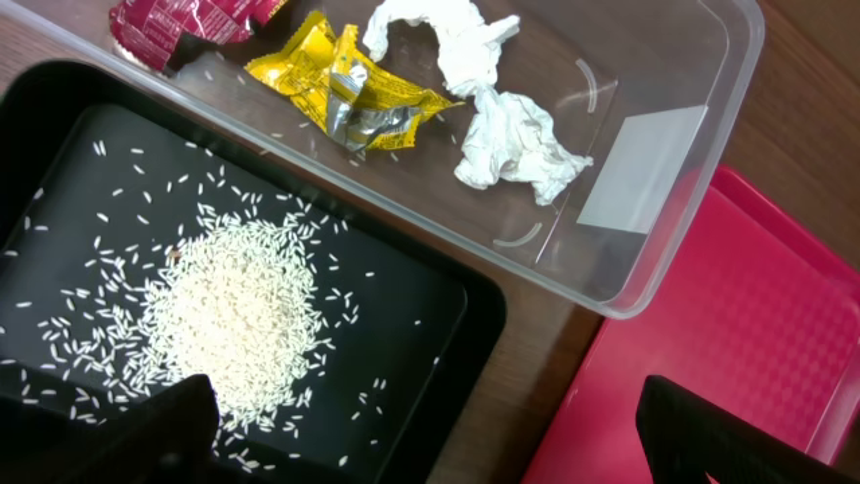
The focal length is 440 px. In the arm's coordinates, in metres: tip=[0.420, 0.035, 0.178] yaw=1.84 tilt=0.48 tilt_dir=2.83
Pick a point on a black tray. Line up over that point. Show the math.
Black tray: pixel (70, 108)
Spot straight below the gripper: (346, 280)
Offset right in the picture ≈ -0.140 m
Offset up in the picture ≈ 0.093 m
Picture right, in the arm's axes = (cos(yaw), sin(yaw)) = (cos(1.84), sin(1.84)) = (-0.266, 0.964)
Picture up, in the arm's axes = (-sin(yaw), cos(yaw)) = (-0.964, -0.266)
Move = offset right × picture right + offset up × picture up = -0.140 × (-0.266, 0.964) + 0.093 × (-0.964, -0.266) = (-0.052, -0.160) m
New position = tip + move = (0.420, 0.035) + (-0.052, -0.160) = (0.368, -0.125) m
Length of the move = √((-0.052)² + (-0.160)²) = 0.168 m
Lined up before moving (within 0.02 m)? 0.168 ≥ 0.02, so no
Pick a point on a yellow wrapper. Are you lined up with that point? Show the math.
Yellow wrapper: pixel (366, 105)
Spot straight below the gripper: (346, 280)
Offset right in the picture ≈ 0.007 m
Offset up in the picture ≈ 0.102 m
Picture right, in the arm's axes = (cos(yaw), sin(yaw)) = (cos(1.84), sin(1.84)) = (-0.266, 0.964)
Picture up, in the arm's axes = (-sin(yaw), cos(yaw)) = (-0.964, -0.266)
Move = offset right × picture right + offset up × picture up = 0.007 × (-0.266, 0.964) + 0.102 × (-0.964, -0.266) = (-0.100, -0.020) m
New position = tip + move = (0.420, 0.035) + (-0.100, -0.020) = (0.320, 0.015) m
Length of the move = √((-0.100)² + (-0.020)²) = 0.102 m
Lined up (within 0.02 m)? 0.102 ≥ 0.02, so no
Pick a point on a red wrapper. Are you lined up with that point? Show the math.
Red wrapper: pixel (151, 22)
Spot straight below the gripper: (346, 280)
Offset right in the picture ≈ -0.099 m
Offset up in the picture ≈ 0.135 m
Picture right, in the arm's axes = (cos(yaw), sin(yaw)) = (cos(1.84), sin(1.84)) = (-0.266, 0.964)
Picture up, in the arm's axes = (-sin(yaw), cos(yaw)) = (-0.964, -0.266)
Move = offset right × picture right + offset up × picture up = -0.099 × (-0.266, 0.964) + 0.135 × (-0.964, -0.266) = (-0.104, -0.131) m
New position = tip + move = (0.420, 0.035) + (-0.104, -0.131) = (0.316, -0.096) m
Length of the move = √((-0.104)² + (-0.131)²) = 0.167 m
Lined up (within 0.02 m)? 0.167 ≥ 0.02, so no
